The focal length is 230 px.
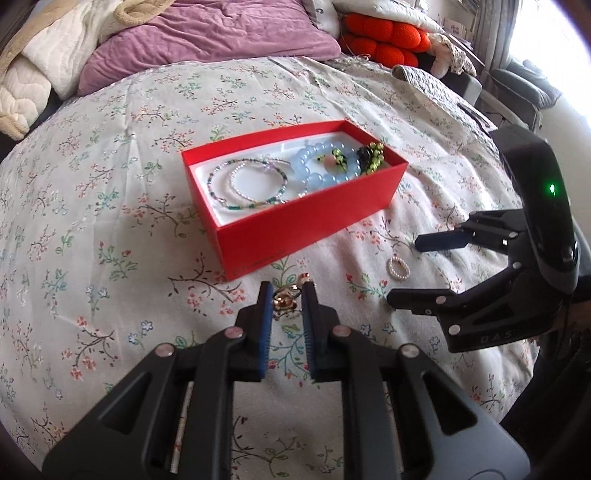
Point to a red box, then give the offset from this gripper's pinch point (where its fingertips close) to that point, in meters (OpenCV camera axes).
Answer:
[296,229], offset (0.007, -0.037, 0.027)

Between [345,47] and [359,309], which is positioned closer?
[359,309]

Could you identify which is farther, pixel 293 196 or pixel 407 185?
pixel 407 185

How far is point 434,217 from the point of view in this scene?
0.226 meters

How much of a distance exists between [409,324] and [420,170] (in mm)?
225

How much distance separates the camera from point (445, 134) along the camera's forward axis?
0.348 metres

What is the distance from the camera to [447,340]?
0.092m

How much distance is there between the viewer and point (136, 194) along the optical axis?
0.199m

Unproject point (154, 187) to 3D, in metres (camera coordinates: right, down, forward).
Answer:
(-0.139, -0.048, 0.208)

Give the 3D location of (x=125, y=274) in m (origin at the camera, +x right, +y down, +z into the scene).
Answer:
(-0.128, 0.034, 0.146)

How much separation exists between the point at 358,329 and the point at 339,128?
206 mm

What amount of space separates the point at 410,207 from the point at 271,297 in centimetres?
19.7

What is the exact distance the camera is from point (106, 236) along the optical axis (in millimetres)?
163

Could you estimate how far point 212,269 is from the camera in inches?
6.51

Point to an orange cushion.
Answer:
(384, 37)

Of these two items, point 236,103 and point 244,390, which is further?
point 236,103

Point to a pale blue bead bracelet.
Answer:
(325,181)

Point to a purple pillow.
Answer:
(207, 41)

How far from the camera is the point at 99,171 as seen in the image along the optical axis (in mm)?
207

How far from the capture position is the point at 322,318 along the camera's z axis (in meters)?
0.089

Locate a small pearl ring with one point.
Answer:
(390, 267)

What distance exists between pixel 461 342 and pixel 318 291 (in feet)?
0.356
